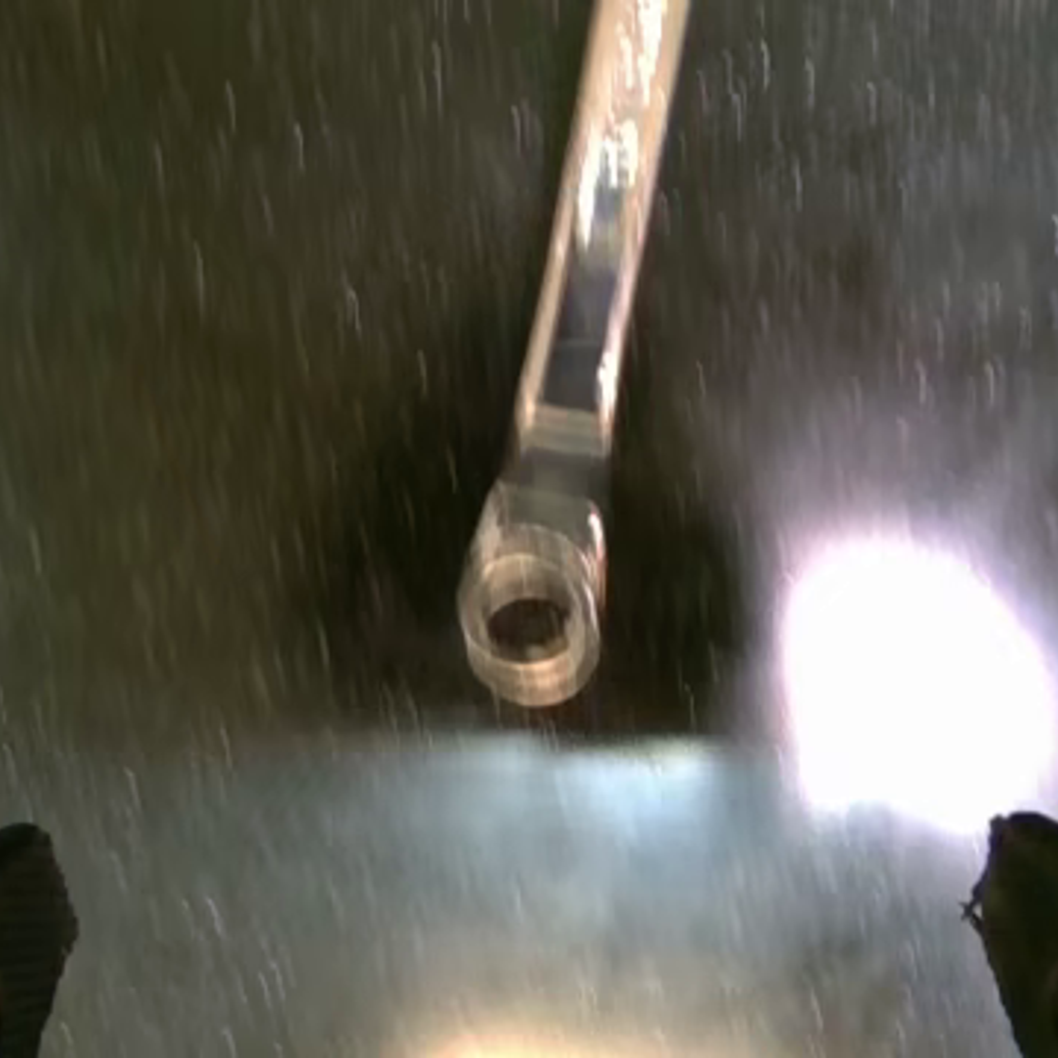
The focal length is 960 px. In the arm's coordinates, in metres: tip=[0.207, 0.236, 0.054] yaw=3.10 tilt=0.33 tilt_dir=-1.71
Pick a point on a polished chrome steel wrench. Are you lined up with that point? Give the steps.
Polished chrome steel wrench: at (530, 601)
Where the gripper would land: (513, 695)
Gap right in the picture ≈ 0.002 m
Gap up in the picture ≈ 0.015 m
Picture right, in the arm's axes = (cos(yaw), sin(yaw)) = (cos(3.10), sin(3.10)) = (-0.999, 0.042)
Picture up, in the arm's axes = (-sin(yaw), cos(yaw)) = (-0.042, -0.999)
Move = gap right · picture right + gap up · picture up = 0.002 · (-0.999, 0.042) + 0.015 · (-0.042, -0.999) = (-0.003, -0.015) m
Target = tip + move = (0.207, 0.236) + (-0.003, -0.015) = (0.204, 0.221) m
Distance to move = √((-0.003)² + (-0.015)²) = 0.015 m
Lined up (within 0.02 m)? 0.015 < 0.02, so yes
